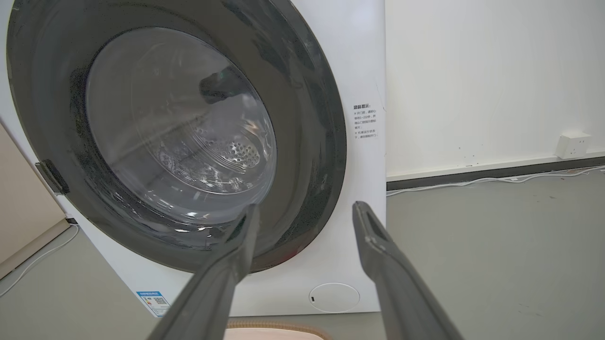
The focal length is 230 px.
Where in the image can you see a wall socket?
(573, 144)

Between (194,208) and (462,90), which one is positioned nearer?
(194,208)

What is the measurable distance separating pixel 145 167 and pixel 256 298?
35.5cm

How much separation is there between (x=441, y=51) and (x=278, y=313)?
781mm

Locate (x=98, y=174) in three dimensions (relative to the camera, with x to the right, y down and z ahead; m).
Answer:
(-0.344, 0.006, 0.380)

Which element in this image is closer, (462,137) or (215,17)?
(215,17)

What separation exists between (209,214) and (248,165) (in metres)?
0.117

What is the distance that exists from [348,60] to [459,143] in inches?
25.16

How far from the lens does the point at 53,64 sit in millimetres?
286

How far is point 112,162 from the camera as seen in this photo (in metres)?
0.383

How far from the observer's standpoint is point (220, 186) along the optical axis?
40.6 centimetres

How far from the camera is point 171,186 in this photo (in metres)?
0.410

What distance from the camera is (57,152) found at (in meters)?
0.349

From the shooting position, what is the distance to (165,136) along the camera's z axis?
14.95 inches

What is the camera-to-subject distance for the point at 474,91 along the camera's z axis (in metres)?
0.647

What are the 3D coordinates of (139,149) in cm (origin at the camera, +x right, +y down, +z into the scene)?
(-27.5, -3.6, 38.5)

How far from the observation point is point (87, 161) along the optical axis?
369 millimetres

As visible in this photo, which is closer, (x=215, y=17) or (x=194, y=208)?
(x=215, y=17)
